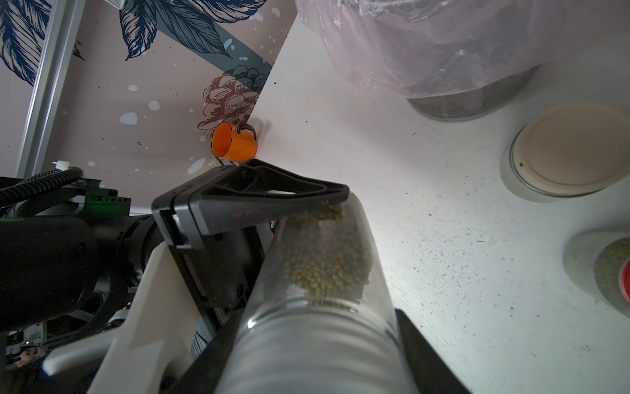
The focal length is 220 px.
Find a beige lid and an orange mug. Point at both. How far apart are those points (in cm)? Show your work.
Beige lid: pixel (569, 149), depth ≈ 20.3 cm
Orange mug: pixel (235, 143), depth ≈ 54.7 cm
Difference in the image plane ≈ 44.0 cm
Depth difference = 54.7 - 20.3 = 34.4 cm
Straight-line distance = √(difference in the image plane² + depth difference²) = √(44.0² + 34.4²) = 55.9 cm
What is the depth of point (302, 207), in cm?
12.1
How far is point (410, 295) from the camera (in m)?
0.371
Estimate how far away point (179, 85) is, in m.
0.551
